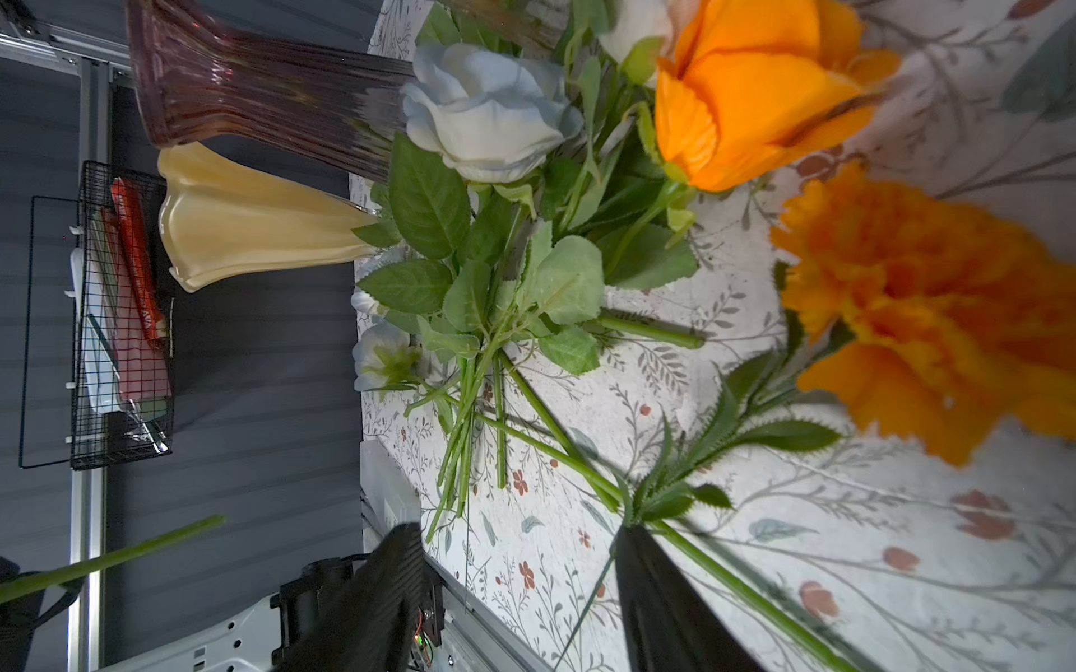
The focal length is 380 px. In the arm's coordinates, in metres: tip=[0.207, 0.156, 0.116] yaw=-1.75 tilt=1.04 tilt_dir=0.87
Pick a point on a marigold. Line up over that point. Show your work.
Marigold: at (954, 297)
Going straight down, the gripper lands at: (740, 458)
Gap right in the image: about 0.064 m
Gap up in the image: about 0.057 m
Image right, in the arm's axes = (cos(yaw), sin(yaw)) = (cos(-1.75), sin(-1.75)) = (-0.178, -0.984)
Image up, in the arm's axes = (-sin(yaw), cos(yaw)) = (0.984, -0.178)
Move = gap right * image right + gap up * image up = 0.064 * (-0.178, -0.984) + 0.057 * (0.984, -0.178) = (0.045, -0.073) m
Target = tip + move = (0.207, 0.156) + (0.045, -0.073) = (0.252, 0.083) m
Length of the move = sqrt(0.045^2 + (-0.073)^2) = 0.086 m
Lined up to begin with (within 0.02 m)? 0.086 >= 0.02, so no
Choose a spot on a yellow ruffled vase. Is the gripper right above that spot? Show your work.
Yellow ruffled vase: at (244, 220)
Going straight down, the gripper lands at: (740, 458)
Gap right in the image: about -0.382 m
Gap up in the image: about 0.142 m
Image right, in the arm's axes = (cos(yaw), sin(yaw)) = (cos(-1.75), sin(-1.75)) = (-0.178, -0.984)
Image up, in the arm's axes = (-sin(yaw), cos(yaw)) = (0.984, -0.178)
Move = gap right * image right + gap up * image up = -0.382 * (-0.178, -0.984) + 0.142 * (0.984, -0.178) = (0.208, 0.351) m
Target = tip + move = (0.207, 0.156) + (0.208, 0.351) = (0.415, 0.507) m
Length of the move = sqrt(0.208^2 + 0.351^2) = 0.408 m
Lined up (within 0.02 m)? 0.408 >= 0.02, so no
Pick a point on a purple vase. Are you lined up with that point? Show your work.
Purple vase: at (311, 99)
Going straight down, the gripper lands at: (740, 458)
Gap right in the image: about -0.230 m
Gap up in the image: about 0.198 m
Image right, in the arm's axes = (cos(yaw), sin(yaw)) = (cos(-1.75), sin(-1.75)) = (-0.178, -0.984)
Image up, in the arm's axes = (-sin(yaw), cos(yaw)) = (0.984, -0.178)
Move = gap right * image right + gap up * image up = -0.230 * (-0.178, -0.984) + 0.198 * (0.984, -0.178) = (0.236, 0.191) m
Target = tip + move = (0.207, 0.156) + (0.236, 0.191) = (0.443, 0.347) m
Length of the move = sqrt(0.236^2 + 0.191^2) = 0.304 m
Lined up (within 0.02 m)? 0.304 >= 0.02, so no
